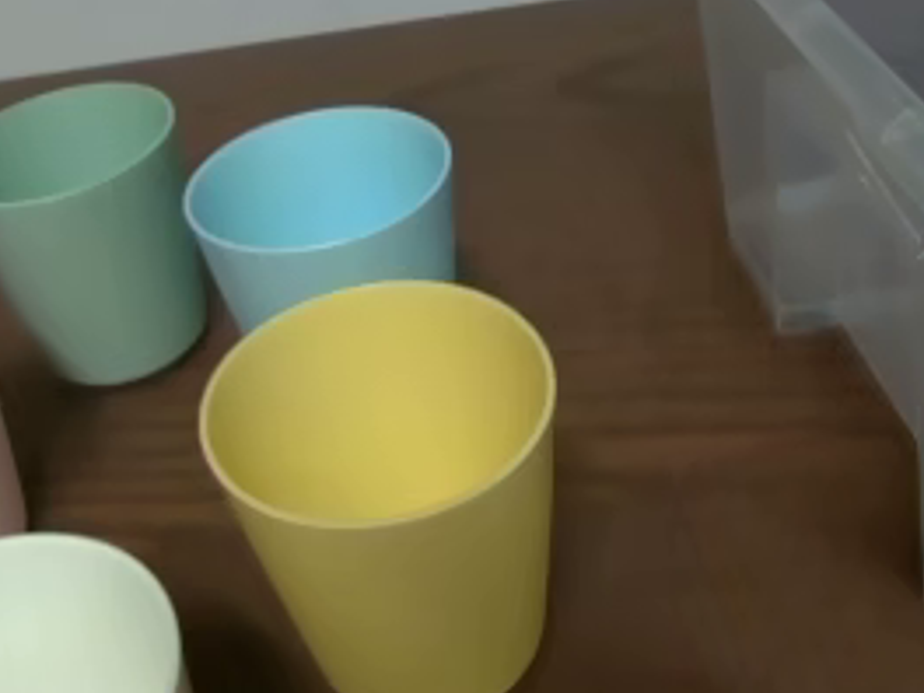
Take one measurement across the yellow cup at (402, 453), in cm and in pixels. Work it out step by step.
Actual size ≈ 9.9 cm
Endpoints: (321, 297), (518, 672)
Size in the image = √((518 − 321)² + (672 − 297)²) = 424 px
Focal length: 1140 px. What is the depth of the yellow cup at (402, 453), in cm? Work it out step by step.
Distance from the camera = focal length × actual size ÷ size in the image = 1140 × 9.9 ÷ 424 = 26.6 cm
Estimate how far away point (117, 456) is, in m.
0.360
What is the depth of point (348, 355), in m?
0.278
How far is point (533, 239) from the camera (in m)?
0.428
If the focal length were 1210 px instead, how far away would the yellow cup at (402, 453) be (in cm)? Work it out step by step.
Distance from the camera = focal length × actual size ÷ size in the image = 1210 × 9.9 ÷ 424 = 28.3 cm
